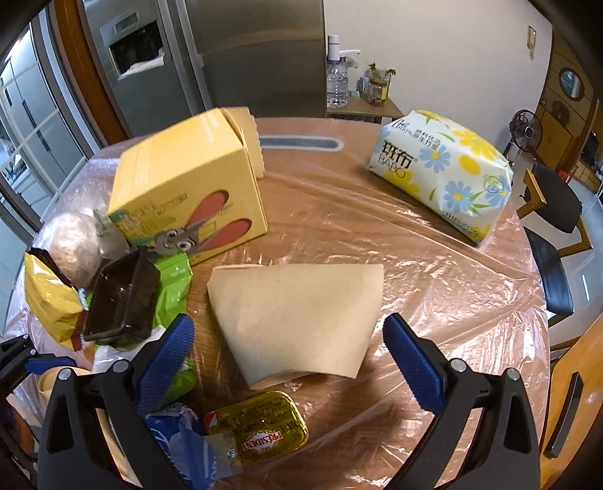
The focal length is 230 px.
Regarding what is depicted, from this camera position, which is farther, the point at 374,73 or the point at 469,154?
the point at 374,73

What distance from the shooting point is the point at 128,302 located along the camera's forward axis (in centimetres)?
10.2

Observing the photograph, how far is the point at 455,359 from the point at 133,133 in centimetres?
125.7

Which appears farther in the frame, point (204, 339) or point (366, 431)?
point (204, 339)

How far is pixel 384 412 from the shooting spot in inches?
4.00

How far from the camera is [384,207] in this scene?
0.175 meters

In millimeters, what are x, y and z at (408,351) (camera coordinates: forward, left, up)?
(83, -50, -41)

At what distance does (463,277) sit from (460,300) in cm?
2.0

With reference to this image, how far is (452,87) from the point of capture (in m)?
1.025

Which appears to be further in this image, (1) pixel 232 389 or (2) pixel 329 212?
(2) pixel 329 212

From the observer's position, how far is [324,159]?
0.692 ft

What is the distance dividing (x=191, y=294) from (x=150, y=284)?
3.4 centimetres

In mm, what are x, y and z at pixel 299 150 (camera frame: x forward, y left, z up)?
(222, -8, 107)

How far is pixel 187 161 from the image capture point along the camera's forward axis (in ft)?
0.349

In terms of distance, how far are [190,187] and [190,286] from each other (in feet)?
0.239

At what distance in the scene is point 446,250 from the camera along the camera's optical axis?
0.151 meters

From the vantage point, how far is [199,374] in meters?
0.121
